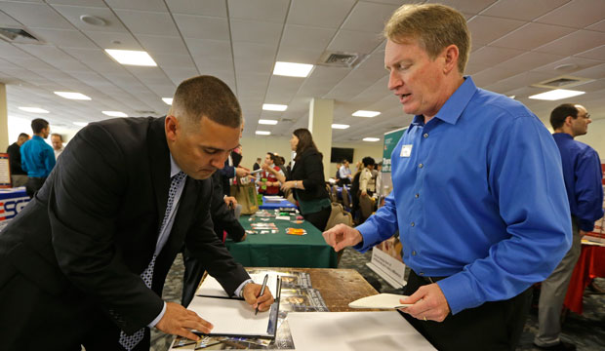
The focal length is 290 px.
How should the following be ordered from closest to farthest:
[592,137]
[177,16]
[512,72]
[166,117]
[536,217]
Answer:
[536,217], [166,117], [177,16], [512,72], [592,137]

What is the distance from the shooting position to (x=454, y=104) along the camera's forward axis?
30.3 inches

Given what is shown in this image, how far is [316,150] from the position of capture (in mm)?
3178

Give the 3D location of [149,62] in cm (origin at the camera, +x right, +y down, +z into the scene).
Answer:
(-261, -192, 490)

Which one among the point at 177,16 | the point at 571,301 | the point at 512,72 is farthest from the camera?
the point at 512,72

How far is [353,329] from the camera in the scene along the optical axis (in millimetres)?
829

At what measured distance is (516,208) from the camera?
617 mm

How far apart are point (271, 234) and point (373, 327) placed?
4.57ft

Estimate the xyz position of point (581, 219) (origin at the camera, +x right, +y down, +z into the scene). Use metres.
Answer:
(2.14, 0.34, 2.20)

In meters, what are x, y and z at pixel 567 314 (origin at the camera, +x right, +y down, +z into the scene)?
(2.56, 1.35, 2.78)

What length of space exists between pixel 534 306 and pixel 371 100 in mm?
5067

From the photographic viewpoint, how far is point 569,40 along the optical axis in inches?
136

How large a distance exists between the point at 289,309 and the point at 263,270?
40 centimetres

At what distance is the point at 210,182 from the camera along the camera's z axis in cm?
117

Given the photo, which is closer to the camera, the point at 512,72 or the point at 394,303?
the point at 394,303

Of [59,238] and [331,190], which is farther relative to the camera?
[331,190]

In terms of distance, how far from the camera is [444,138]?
0.77 m

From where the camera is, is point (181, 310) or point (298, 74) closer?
point (181, 310)

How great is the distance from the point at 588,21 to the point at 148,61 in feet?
19.4

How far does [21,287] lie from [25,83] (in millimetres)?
8379

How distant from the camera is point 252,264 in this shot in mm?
1938

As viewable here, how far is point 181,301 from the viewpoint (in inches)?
93.5

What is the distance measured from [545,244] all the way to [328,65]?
4.54 metres
